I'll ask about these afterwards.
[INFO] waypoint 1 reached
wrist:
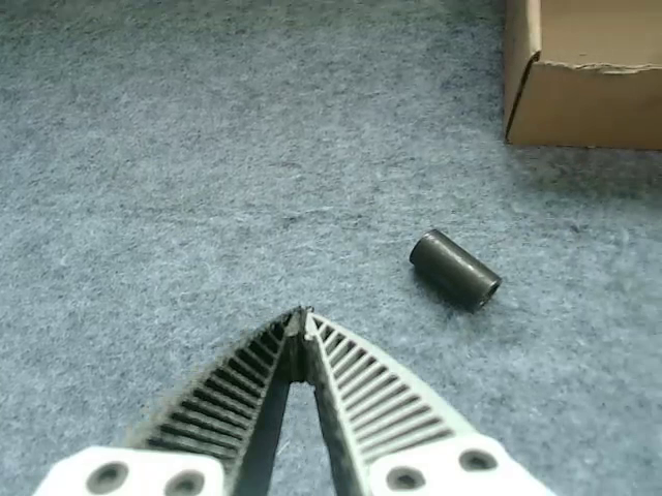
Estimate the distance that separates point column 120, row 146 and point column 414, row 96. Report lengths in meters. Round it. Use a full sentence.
The real-world distance between point column 120, row 146 and point column 414, row 96 is approximately 0.17m.
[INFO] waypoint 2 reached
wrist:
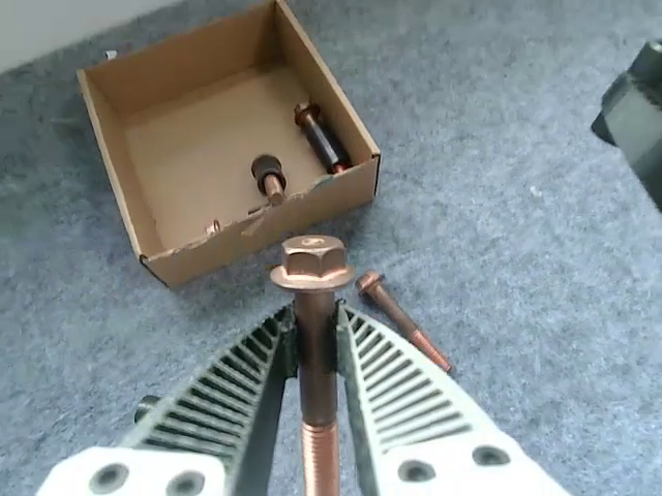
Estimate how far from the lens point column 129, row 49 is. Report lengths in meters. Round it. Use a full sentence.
The range from the camera to point column 129, row 49 is 0.40m.
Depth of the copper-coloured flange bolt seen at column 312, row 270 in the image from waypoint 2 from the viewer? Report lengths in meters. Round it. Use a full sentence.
The depth at the copper-coloured flange bolt seen at column 312, row 270 in the image from waypoint 2 is 0.11m.
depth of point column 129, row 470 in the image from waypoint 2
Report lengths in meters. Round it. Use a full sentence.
Looking through the camera, point column 129, row 470 in the image from waypoint 2 is about 0.07m away.
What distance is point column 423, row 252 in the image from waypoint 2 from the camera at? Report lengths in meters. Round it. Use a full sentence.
Point column 423, row 252 in the image from waypoint 2 has a depth from the camera of 0.31m.
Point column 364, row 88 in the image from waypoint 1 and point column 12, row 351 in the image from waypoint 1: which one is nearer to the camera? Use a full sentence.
Looking at point column 364, row 88 in the image from waypoint 1 and point column 12, row 351 in the image from waypoint 1, what sits nearer the lens is point column 12, row 351 in the image from waypoint 1.
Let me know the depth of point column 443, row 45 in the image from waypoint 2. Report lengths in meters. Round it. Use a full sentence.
The distance from the camera to point column 443, row 45 in the image from waypoint 2 is 0.38m.
